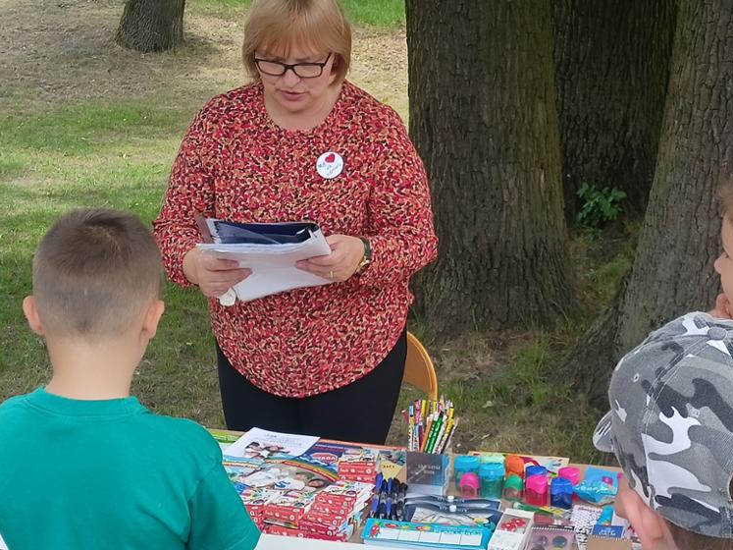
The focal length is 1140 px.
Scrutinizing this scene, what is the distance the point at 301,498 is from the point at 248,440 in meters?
0.35

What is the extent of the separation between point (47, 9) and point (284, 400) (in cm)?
1706

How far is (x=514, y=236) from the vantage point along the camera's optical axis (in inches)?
224

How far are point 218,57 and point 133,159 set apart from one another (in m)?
5.77

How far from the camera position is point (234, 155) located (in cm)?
287

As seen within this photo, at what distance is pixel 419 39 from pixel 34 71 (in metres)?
11.2

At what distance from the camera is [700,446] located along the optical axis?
4.39 ft

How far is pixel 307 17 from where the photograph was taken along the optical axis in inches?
109

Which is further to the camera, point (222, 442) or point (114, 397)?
point (222, 442)

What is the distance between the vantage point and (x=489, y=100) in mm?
5457

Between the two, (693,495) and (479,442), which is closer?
(693,495)

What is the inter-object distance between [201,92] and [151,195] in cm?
547

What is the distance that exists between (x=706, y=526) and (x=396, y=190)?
5.38 feet

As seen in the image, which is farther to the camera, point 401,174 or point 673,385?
point 401,174

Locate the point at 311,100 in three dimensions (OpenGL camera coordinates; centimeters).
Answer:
(-13, 43, -283)

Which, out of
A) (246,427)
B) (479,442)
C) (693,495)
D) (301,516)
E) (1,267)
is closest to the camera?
(693,495)

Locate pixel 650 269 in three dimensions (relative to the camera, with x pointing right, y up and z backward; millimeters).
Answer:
(1079, 21, -4267)

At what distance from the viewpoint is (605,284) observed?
635cm

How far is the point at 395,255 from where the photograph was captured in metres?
2.82

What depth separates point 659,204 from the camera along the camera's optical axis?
4186 mm

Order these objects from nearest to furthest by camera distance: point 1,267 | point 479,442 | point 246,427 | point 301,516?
point 301,516, point 246,427, point 479,442, point 1,267

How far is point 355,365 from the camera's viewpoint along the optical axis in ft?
9.63

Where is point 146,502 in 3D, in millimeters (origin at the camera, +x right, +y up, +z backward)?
(-351, -365, -1873)
